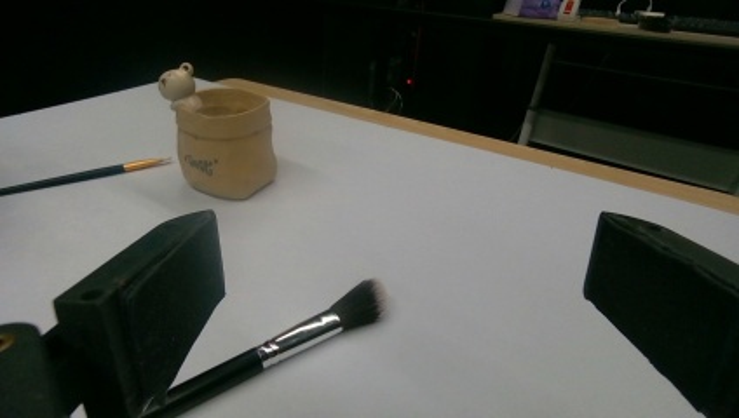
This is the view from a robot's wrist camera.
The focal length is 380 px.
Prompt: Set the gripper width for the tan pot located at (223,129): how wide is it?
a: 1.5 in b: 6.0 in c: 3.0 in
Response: c

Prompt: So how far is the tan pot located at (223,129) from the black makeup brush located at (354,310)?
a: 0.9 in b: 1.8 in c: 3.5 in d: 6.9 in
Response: d

